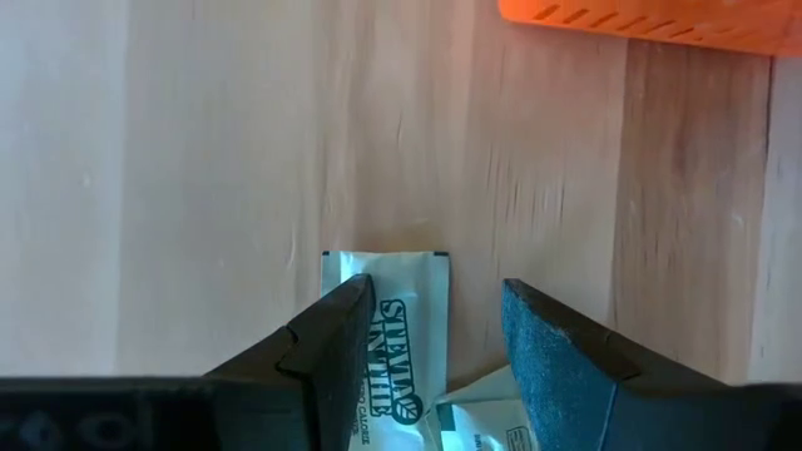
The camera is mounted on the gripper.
> For someone standing behind the camera and looking the same way, is the orange bin located at (744, 25) to their left or right? Return JSON.
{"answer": "right"}
> If a printed copy of the photo were rotated by 180 degrees twice, where would the orange bin located at (744, 25) be, left or right? Return JSON.
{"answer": "right"}
